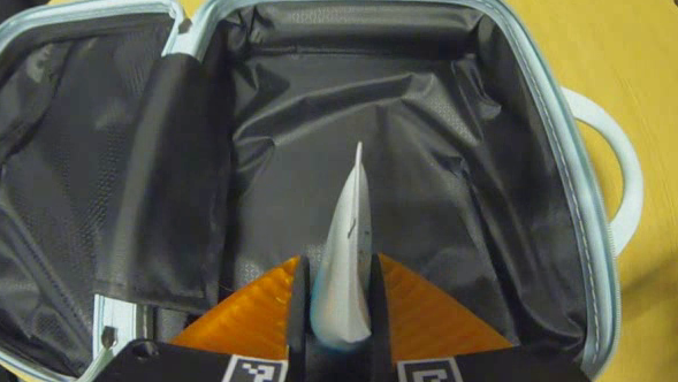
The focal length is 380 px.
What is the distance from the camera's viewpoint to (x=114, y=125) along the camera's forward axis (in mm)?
206

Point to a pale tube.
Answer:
(347,244)

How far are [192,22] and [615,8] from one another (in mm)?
500

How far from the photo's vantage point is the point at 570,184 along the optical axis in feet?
0.554

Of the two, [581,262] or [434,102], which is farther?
[434,102]

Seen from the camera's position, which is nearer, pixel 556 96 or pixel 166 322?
pixel 166 322

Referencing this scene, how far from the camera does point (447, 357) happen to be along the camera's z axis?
0.084 metres

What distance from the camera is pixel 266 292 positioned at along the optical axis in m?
0.123

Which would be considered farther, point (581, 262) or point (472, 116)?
point (472, 116)

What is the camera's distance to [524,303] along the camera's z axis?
18.2cm

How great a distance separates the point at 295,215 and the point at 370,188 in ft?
0.165

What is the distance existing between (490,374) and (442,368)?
0.037 feet

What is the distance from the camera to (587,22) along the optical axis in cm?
31.1

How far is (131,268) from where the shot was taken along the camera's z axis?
140 mm

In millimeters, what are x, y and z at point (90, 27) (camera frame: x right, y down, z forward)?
(-209, -139, 224)

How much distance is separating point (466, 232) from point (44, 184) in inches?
10.94

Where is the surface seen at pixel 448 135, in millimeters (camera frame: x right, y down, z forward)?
(76, -42, 245)

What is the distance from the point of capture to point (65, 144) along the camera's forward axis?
20.3 centimetres
